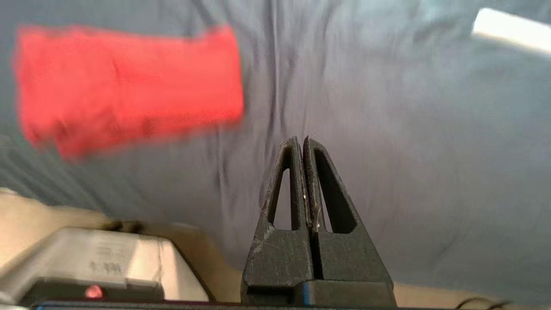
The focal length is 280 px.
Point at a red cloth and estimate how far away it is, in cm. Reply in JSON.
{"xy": [117, 88], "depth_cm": 36.2}
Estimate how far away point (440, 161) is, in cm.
36.7
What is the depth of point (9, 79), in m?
0.395
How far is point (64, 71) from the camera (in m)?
0.371
